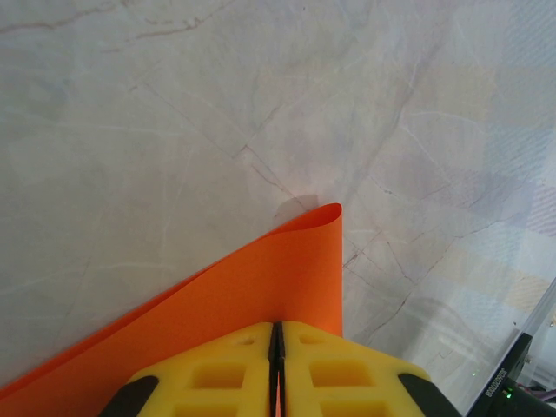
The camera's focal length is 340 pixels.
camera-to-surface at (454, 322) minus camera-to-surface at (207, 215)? About 140 mm.
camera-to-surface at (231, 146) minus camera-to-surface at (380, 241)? About -50 mm.
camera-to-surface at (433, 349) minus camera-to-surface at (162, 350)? About 128 mm.
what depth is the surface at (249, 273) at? Around 80 mm.
